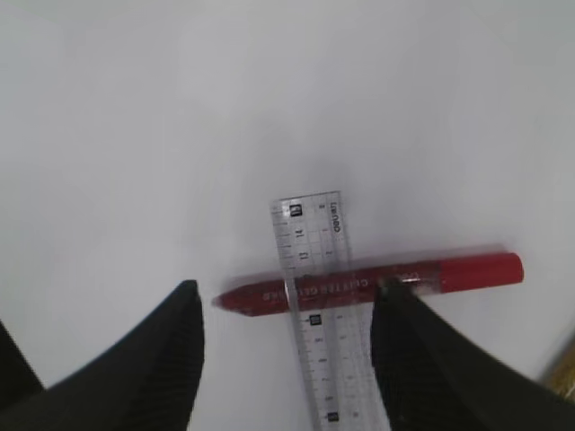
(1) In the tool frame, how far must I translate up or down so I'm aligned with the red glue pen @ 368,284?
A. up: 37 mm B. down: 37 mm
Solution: B. down: 37 mm
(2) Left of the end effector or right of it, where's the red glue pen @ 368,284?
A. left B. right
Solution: B. right
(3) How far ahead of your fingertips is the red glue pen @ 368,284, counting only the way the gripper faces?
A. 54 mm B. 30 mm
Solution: A. 54 mm
